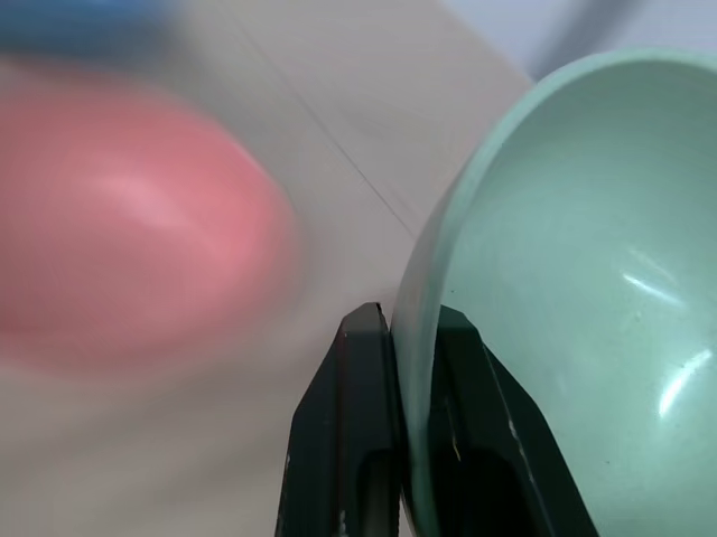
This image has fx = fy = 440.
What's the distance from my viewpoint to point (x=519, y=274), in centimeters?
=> 11.7 cm.
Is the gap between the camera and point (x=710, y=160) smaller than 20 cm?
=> Yep.
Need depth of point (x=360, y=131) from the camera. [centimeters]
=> 37.8 cm.
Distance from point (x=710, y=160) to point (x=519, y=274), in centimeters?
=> 5.8 cm.
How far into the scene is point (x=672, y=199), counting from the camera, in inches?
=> 4.9 in.
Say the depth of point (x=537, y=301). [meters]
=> 0.121 m.
